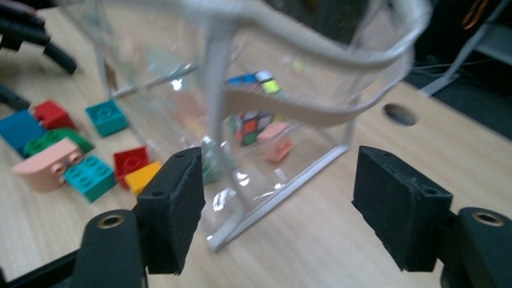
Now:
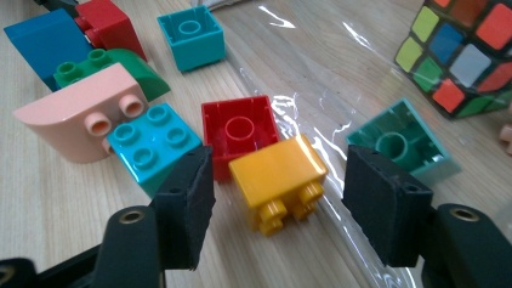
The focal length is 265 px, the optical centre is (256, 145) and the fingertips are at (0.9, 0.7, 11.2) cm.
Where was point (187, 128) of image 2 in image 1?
[105, 165]
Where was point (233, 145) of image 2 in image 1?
[128, 170]
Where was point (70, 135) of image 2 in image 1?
[41, 177]
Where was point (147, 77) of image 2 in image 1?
[83, 142]
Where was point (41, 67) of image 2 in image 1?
[16, 143]
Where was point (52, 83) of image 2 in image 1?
[21, 151]
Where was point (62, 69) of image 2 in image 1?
[31, 143]
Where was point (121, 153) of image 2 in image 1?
[72, 181]
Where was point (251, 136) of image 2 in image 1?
[138, 165]
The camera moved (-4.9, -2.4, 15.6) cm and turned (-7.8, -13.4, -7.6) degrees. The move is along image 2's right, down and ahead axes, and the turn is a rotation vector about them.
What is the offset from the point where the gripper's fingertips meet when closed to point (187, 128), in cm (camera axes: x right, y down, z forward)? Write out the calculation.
In image 1: (105, 165)
Lens distortion: small, but the point shifts too little to triangulate reliably
Depth by eye ≈ 11.9 cm
Right of the camera = (x - centre x) × depth / focal length = (187 - 256) × 11.9 / 265 = -3.1 cm
Down from the camera = (y - centre y) × depth / focal length = (128 - 145) × 11.9 / 265 = -0.8 cm
From the fingertips = (right, down, depth) - fingertips = (-3.1, -0.8, 11.9) - (0.9, 0.7, 11.2) = (-4.0, -1.5, 0.7) cm
Between the fingers? maybe
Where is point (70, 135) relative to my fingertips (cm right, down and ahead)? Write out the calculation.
In image 1: (41, 177)
Lens distortion: small
With the camera's turn undone = (41, 177) rotated by (7.8, 13.4, 7.6) degrees = (129, 118)
Shift in x = 129 - 70 = 59 px
Pixels from centre = 129 - 256 = -127 px
Depth = (focal length × move right - pixels from centre × move ahead) / shift = (265 × (-4.9) - (-127) × 15.6) / 59 = (-1298.5 - (-1981.2)) / 59 = 682.7 / 59 = 11.6 cm
Right of the camera = (x - centre x) × depth / focal length = (70 - 256) × 11.6 / 265 = -8.1 cm
Down from the camera = (y - centre y) × depth / focal length = (135 - 145) × 11.6 / 265 = -0.4 cm
From the fingertips = (right, down, depth) - fingertips = (-8.1, -0.4, 11.6) - (0.9, 0.7, 11.2) = (-9.0, -1.1, 0.4) cm
Between the fingers? no
